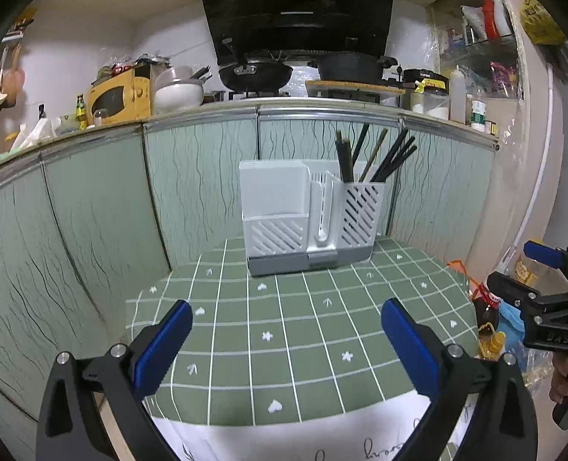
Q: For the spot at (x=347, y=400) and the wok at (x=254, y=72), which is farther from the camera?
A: Of the spot at (x=347, y=400) and the wok at (x=254, y=72), the one sitting further away is the wok at (x=254, y=72).
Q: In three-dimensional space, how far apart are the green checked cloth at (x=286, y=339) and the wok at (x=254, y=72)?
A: The Euclidean distance from the green checked cloth at (x=286, y=339) to the wok at (x=254, y=72) measures 88.8cm.
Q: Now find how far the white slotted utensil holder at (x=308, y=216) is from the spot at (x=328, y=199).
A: A string stretched from the spot at (x=328, y=199) to the white slotted utensil holder at (x=308, y=216) would measure 4.2cm.
